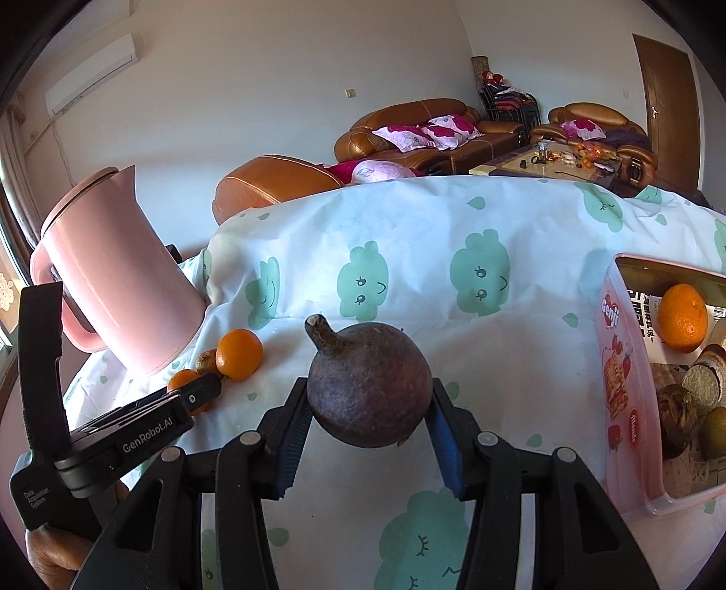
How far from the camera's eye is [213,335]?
0.223 meters

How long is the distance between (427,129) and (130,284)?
261.5cm

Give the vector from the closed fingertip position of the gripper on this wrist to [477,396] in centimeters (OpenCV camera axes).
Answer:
(6.0, 0.9, 1.0)

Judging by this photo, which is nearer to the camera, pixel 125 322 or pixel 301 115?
pixel 125 322

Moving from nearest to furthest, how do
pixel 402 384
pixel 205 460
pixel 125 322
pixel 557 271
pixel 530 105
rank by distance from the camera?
pixel 205 460
pixel 402 384
pixel 557 271
pixel 125 322
pixel 530 105

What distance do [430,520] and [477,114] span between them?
393.0 cm

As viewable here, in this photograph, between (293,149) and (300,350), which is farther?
(293,149)

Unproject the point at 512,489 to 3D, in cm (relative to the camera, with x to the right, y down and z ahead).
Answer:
(3.5, 4.2, 5.0)

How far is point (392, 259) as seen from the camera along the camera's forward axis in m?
0.216

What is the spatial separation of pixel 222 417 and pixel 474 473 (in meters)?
0.175

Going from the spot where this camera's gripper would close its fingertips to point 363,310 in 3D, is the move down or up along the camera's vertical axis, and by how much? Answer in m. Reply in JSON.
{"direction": "up", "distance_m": 0.038}

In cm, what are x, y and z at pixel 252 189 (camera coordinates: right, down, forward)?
(-47.1, -51.0, 101.3)

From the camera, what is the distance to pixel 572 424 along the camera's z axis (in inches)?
4.23

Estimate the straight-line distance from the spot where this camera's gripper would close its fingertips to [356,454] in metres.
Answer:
0.039

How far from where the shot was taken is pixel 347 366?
0.302 feet

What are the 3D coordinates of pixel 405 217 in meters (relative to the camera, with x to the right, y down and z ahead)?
(0.032, -0.076, 0.212)

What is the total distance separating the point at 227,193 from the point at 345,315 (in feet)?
4.488

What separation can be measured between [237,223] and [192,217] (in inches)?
80.33

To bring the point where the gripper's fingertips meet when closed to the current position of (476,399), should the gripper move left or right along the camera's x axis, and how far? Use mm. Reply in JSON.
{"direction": "right", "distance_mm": 58}

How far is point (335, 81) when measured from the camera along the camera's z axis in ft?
6.353

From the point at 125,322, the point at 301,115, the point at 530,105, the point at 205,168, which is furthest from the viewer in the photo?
the point at 530,105

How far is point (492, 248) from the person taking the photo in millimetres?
179

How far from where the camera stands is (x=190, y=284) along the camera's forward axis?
289 mm

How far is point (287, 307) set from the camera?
0.787 feet

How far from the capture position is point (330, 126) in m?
2.139

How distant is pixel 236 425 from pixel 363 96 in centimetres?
299.0
